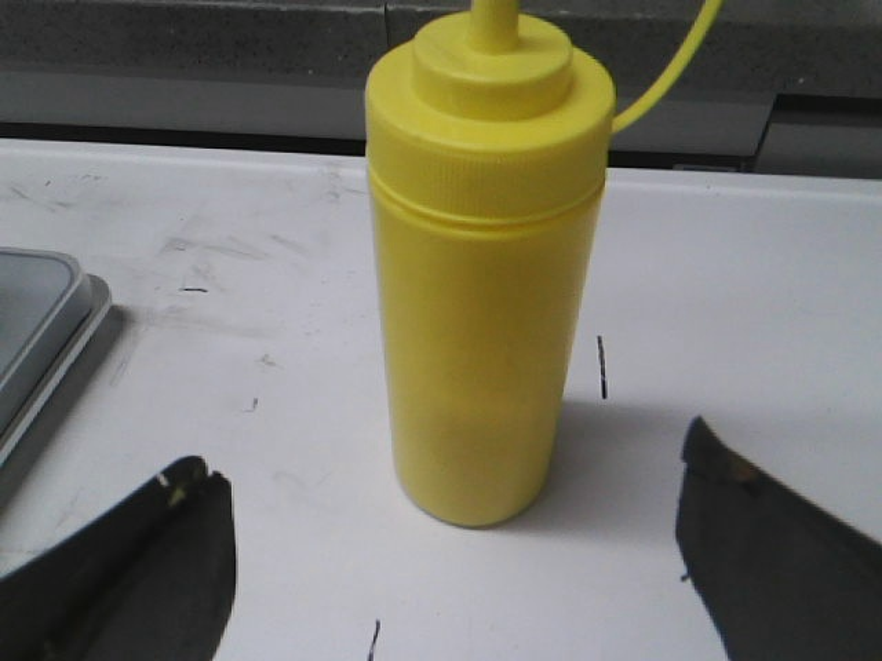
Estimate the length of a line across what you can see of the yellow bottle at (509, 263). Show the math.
True span ≈ 5.6 cm
Edge pixels: (378, 263), (586, 263)
Span in pixels = 586 - 378 = 208 px
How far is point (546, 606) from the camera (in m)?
0.237
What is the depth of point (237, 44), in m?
0.388
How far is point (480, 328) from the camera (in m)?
0.179
